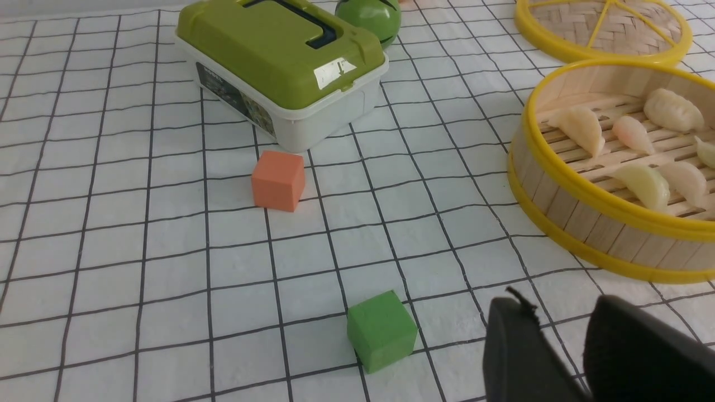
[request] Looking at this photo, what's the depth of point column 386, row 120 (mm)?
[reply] Roughly 521 mm.
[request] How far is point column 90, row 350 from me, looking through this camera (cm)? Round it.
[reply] Close to 34 cm.
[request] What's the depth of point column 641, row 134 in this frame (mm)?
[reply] It's 451 mm away.
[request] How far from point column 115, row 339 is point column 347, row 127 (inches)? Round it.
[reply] Looks like 11 in.
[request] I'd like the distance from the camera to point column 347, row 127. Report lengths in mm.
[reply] 511 mm or so.
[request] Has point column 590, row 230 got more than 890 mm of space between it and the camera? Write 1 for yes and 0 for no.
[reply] 0
